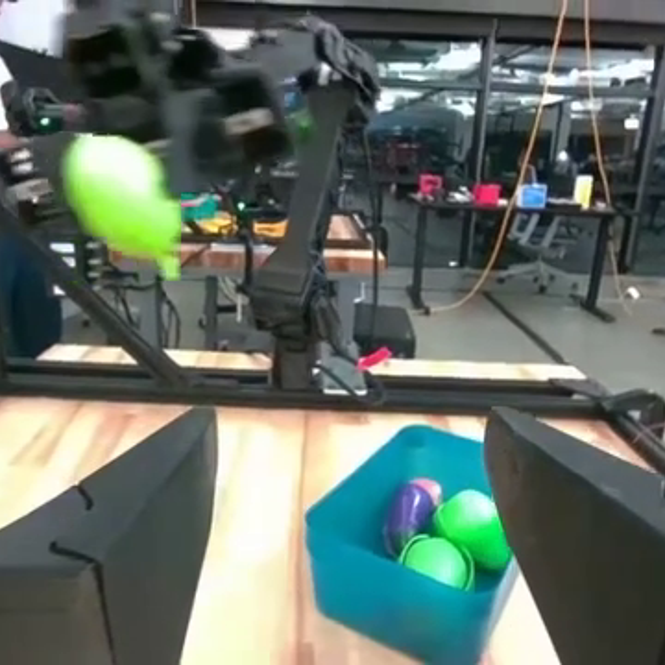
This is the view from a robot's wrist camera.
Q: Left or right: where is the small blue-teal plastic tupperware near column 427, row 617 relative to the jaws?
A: right
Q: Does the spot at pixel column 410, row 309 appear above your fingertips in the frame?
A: yes
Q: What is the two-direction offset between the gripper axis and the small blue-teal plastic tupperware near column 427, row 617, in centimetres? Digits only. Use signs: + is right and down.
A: [5, 22]
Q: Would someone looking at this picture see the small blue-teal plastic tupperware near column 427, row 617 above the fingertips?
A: no
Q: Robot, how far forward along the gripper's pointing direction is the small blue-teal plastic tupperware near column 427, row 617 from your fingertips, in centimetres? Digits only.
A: 16
